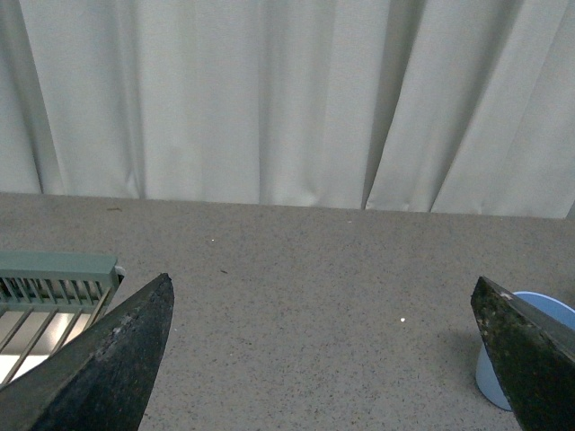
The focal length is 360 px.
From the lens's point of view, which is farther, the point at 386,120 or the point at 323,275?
the point at 386,120

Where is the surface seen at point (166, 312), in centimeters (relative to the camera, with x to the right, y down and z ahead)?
(-3.2, 2.4, 9.5)

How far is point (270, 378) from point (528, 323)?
0.336m

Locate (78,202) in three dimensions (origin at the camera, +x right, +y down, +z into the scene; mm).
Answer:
(-374, -33, 639)

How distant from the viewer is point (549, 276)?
21.30 inches

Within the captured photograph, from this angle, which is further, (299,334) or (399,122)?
(399,122)

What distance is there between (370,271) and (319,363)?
7.02 inches

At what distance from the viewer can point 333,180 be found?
2.072ft

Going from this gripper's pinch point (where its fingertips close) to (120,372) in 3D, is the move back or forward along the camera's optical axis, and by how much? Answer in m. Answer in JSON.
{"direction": "back", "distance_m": 0.027}

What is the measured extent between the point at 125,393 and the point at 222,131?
0.543m

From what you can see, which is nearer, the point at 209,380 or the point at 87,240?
the point at 209,380

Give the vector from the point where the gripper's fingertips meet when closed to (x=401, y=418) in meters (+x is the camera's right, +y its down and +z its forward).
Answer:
(0.103, 0.173, 0.247)

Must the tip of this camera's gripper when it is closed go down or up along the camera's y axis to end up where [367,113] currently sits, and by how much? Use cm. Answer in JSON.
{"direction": "up", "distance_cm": 18.9}

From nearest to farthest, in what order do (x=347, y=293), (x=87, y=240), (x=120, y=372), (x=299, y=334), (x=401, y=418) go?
(x=120, y=372) → (x=401, y=418) → (x=299, y=334) → (x=347, y=293) → (x=87, y=240)

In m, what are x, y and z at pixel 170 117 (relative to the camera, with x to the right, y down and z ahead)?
(-0.188, -0.167, 0.576)

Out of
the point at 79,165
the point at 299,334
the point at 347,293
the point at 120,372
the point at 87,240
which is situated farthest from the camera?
the point at 79,165

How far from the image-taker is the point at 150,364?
3.42 inches

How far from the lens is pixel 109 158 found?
24.75 inches

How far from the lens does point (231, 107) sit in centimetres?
56.1

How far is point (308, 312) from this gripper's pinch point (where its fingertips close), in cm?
36.4

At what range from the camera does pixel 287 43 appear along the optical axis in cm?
51.7

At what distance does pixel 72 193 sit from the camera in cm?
65.7

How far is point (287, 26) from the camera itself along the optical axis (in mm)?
505

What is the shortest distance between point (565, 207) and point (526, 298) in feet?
1.463

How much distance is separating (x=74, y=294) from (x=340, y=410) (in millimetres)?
387

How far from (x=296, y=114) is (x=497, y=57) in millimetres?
303

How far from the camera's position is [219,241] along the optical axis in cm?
56.2
